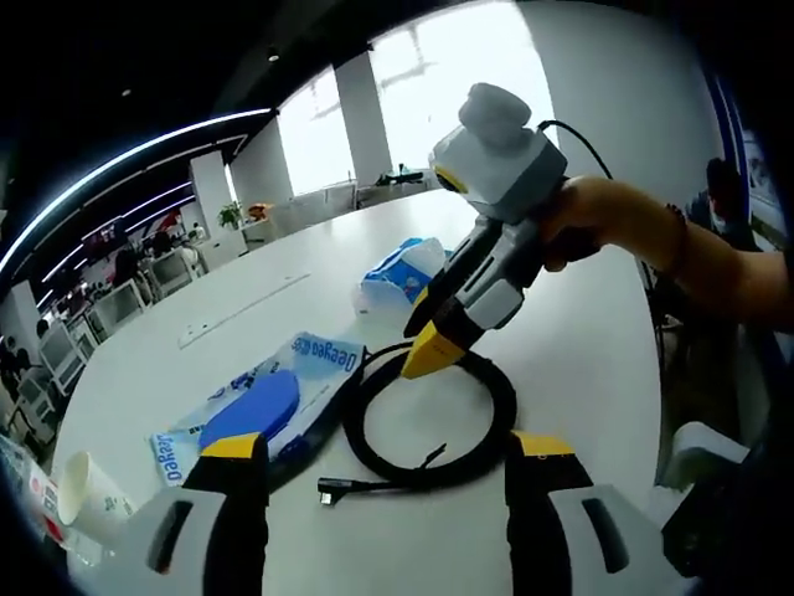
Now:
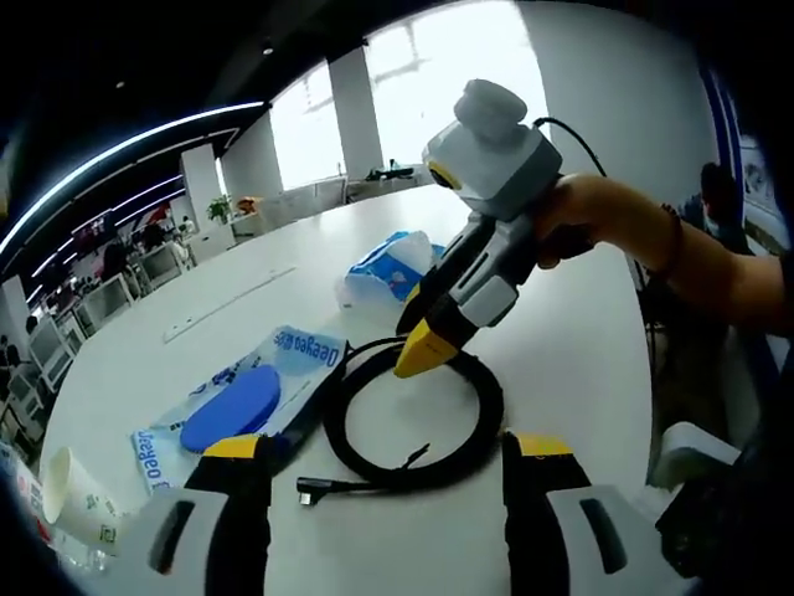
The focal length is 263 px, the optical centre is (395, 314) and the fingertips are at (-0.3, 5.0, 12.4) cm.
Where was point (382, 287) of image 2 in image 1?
[397, 293]
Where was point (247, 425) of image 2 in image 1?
[268, 428]
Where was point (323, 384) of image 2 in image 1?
[341, 388]
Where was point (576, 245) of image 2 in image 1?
[582, 247]
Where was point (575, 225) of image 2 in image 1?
[581, 227]
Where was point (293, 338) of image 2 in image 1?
[310, 343]
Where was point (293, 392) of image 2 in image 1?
[312, 397]
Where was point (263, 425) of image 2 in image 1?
[283, 428]
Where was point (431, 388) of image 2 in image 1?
[444, 389]
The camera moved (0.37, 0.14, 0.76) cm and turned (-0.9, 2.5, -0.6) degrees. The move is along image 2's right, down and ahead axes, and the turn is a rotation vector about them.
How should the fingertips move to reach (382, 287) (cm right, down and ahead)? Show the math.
In image 1: (397, 293)
Lens distortion: small
Corrected for the turn = (397, 293) rotated by (0.9, -2.5, 0.6) degrees = (386, 289)
Parallax in x = 386 - 382 = 4 px, too small to triangulate
Depth by eye ~ 25.9 cm
Right of the camera = (x - centre x) * depth / focal length = (382 - 395) * 25.9 / 263 = -1.3 cm
Down from the camera = (y - centre y) * depth / focal length = (287 - 314) * 25.9 / 263 = -2.7 cm
Offset = (right, down, depth) - fingertips = (-1.3, -2.7, 25.9) - (-0.3, 5.0, 12.4) = (-1.0, -7.7, 13.5) cm
Between the fingers? no
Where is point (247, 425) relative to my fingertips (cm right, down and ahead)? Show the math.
In image 1: (268, 428)
Lens distortion: too large to triangulate
Depth by eye ~ 15.8 cm
Right of the camera ~ -10.8 cm
Down from the camera ~ 8.1 cm
Offset = (right, down, depth) - fingertips = (-10.8, 8.1, 15.8) - (-0.3, 5.0, 12.4) = (-10.5, 3.1, 3.4) cm
Between the fingers? no
